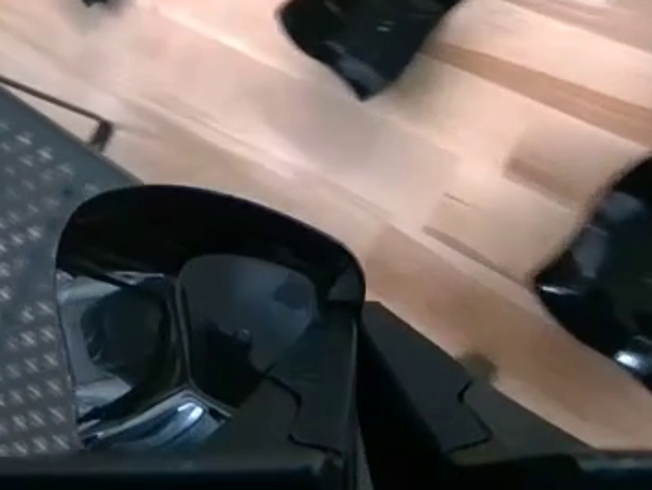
Prompt: point (252,84) further from lens than point (510,69)
1: Yes 2: No
Response: 1

Prompt: Depth to point (305,49), please.
1: 9.2 in 2: 19.7 in 3: 13.5 in 4: 6.3 in
Response: 3

Prompt: What's the camera's distance to point (597,189)?
1: 25.6 in 2: 12.1 in
Response: 2

Prompt: how far away is point (597,189) from point (599,437)
1: 2.8 in 2: 4.8 in 3: 8.2 in
Response: 2

Prompt: How much distance separates the camera from point (543,74)?
1: 20.9 in 2: 7.8 in 3: 12.7 in 4: 34.3 in
Response: 3

Prompt: What is the distance between the camera and point (599,437)?
1: 5.8 in 2: 8.3 in 3: 11.7 in 4: 4.1 in
Response: 3

Prompt: In this picture, how far from the camera is point (540,111)?
1: 47.9 in 2: 6.5 in 3: 12.7 in 4: 24.7 in
Response: 3

